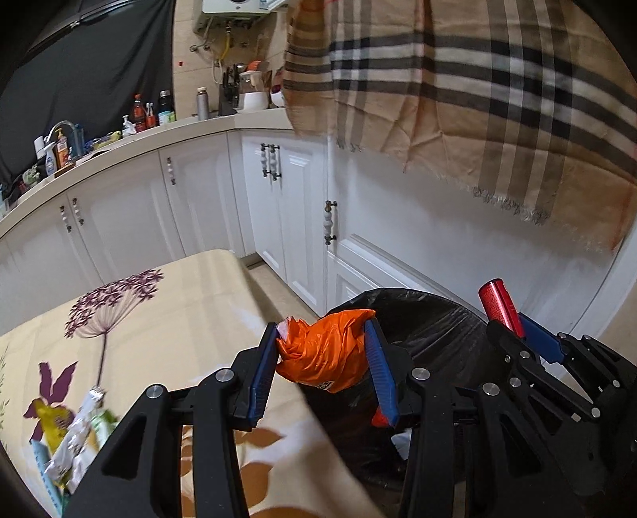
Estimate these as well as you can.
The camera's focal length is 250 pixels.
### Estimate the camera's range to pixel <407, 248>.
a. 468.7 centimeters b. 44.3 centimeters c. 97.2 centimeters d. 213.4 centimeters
b.

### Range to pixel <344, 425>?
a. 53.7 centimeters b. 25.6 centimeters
b.

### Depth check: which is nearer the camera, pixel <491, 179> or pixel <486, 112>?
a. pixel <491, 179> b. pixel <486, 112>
b.

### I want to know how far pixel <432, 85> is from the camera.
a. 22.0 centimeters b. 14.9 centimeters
a.

